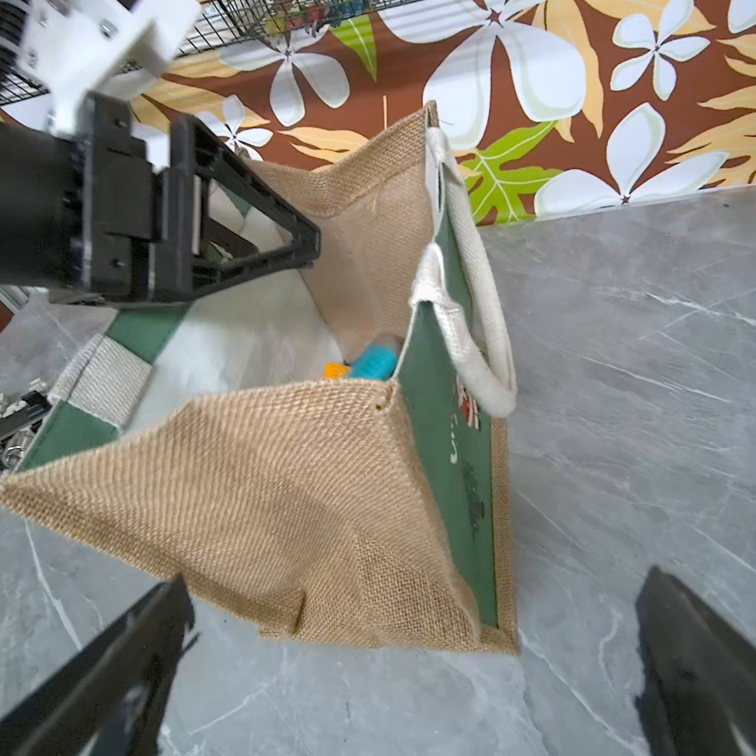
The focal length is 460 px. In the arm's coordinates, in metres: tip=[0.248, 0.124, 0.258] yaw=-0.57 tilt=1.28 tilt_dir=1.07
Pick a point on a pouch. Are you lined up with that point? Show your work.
Pouch: at (260, 490)
Where the gripper would land if lowered straight down: below the picture
Gap right in the picture ~ -0.091 m
Gap up in the picture ~ 0.082 m
Picture right, in the arm's axes = (cos(yaw), sin(yaw)) = (cos(-0.57), sin(-0.57)) = (0.842, -0.540)
Picture up, in the arm's axes = (-sin(yaw), cos(yaw)) = (0.540, 0.842)
Move = gap right * picture right + gap up * picture up = -0.091 * (0.842, -0.540) + 0.082 * (0.540, 0.842) = (-0.032, 0.118) m
New position = tip + move = (0.248, 0.124) + (-0.032, 0.118) = (0.216, 0.242) m
Length of the move = sqrt((-0.032)**2 + 0.118**2) = 0.122 m
Lined up (within 0.02 m)? 0.122 >= 0.02, so no
